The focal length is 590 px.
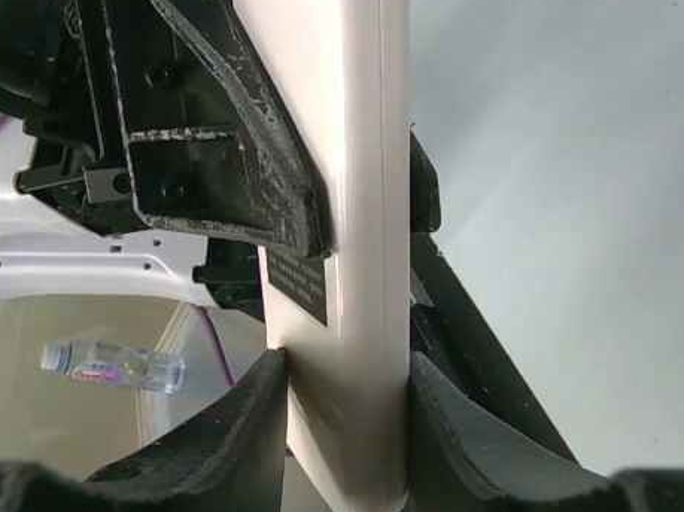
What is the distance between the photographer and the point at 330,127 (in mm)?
102

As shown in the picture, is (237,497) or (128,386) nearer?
(237,497)

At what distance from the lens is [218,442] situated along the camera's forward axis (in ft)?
0.28

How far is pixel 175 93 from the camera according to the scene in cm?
15.5

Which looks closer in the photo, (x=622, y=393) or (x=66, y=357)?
(x=622, y=393)

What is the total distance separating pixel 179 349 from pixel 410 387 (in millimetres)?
815

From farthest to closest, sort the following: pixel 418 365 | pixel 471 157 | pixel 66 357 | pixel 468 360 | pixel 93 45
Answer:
pixel 66 357
pixel 471 157
pixel 468 360
pixel 93 45
pixel 418 365

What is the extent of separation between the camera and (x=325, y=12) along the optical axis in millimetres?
98

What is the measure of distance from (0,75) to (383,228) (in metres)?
0.18

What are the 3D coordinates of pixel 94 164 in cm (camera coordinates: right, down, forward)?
(-7.2, -2.7, 17.3)

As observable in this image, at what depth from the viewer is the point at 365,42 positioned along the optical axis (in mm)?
97

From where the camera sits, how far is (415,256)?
486 mm

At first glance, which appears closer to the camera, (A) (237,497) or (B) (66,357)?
(A) (237,497)

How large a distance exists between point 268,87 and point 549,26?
36.8cm

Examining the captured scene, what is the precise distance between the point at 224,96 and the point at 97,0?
0.07 meters

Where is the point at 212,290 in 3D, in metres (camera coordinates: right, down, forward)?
(-0.092, 0.025, 0.416)

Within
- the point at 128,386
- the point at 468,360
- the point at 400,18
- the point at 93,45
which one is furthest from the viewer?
the point at 128,386

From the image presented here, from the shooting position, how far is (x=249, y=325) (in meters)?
0.70

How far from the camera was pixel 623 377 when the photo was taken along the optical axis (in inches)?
12.08

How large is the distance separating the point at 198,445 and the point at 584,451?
29.0 centimetres

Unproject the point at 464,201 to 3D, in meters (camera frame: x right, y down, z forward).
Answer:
(0.093, -0.041, 0.448)

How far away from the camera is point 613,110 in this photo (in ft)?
1.17

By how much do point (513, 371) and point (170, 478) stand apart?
1.097ft
